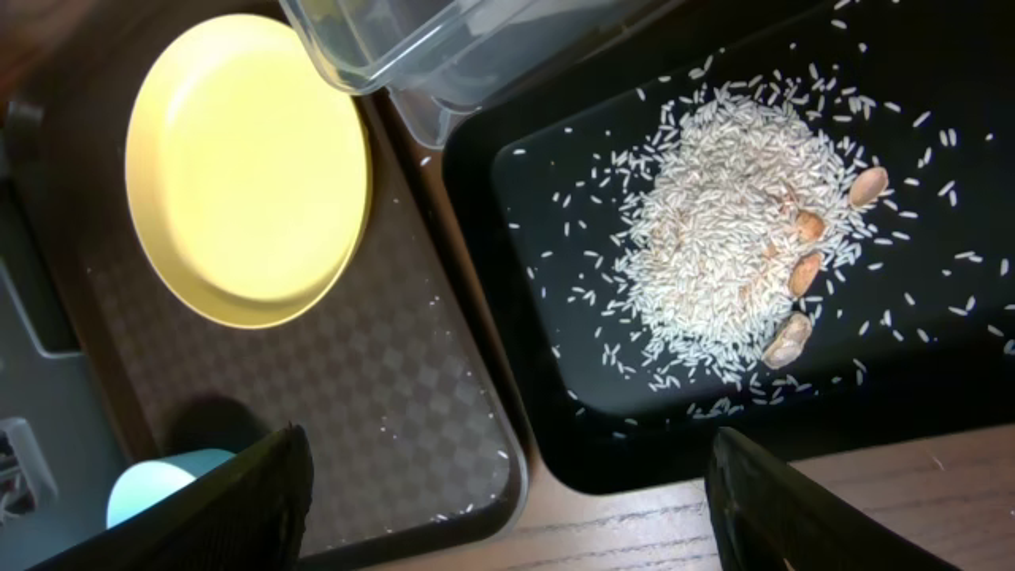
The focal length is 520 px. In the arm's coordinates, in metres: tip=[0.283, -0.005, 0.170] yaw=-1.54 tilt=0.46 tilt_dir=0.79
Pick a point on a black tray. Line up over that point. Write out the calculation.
Black tray: pixel (936, 65)
Where the gripper would land: (616, 318)
Error right in the image ≈ 0.127 m
Error up in the image ≈ 0.112 m
Image right, in the arm's axes = (cos(yaw), sin(yaw)) = (cos(-1.54), sin(-1.54)) = (0.031, -1.000)
Image up, in the arm's axes = (-sin(yaw), cos(yaw)) = (1.000, 0.031)
Move = error right × image right + error up × image up = 0.127 × (0.031, -1.000) + 0.112 × (1.000, 0.031) = (0.116, -0.124) m
Target = tip + move = (0.283, -0.005) + (0.116, -0.124) = (0.399, -0.129) m
Length of the move = √(0.116² + (-0.124)²) = 0.170 m
Lined up before moving (within 0.02 m)? 0.170 ≥ 0.02, so no
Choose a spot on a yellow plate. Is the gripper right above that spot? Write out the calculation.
Yellow plate: pixel (248, 157)
Where the gripper would land: (616, 318)
Error right in the image ≈ -0.230 m
Error up in the image ≈ 0.089 m
Image right, in the arm's axes = (cos(yaw), sin(yaw)) = (cos(-1.54), sin(-1.54)) = (0.031, -1.000)
Image up, in the arm's axes = (-sin(yaw), cos(yaw)) = (1.000, 0.031)
Move = error right × image right + error up × image up = -0.230 × (0.031, -1.000) + 0.089 × (1.000, 0.031) = (0.082, 0.233) m
Target = tip + move = (0.283, -0.005) + (0.082, 0.233) = (0.365, 0.228) m
Length of the move = √(0.082² + 0.233²) = 0.247 m
Lined up (within 0.02 m)? 0.247 ≥ 0.02, so no
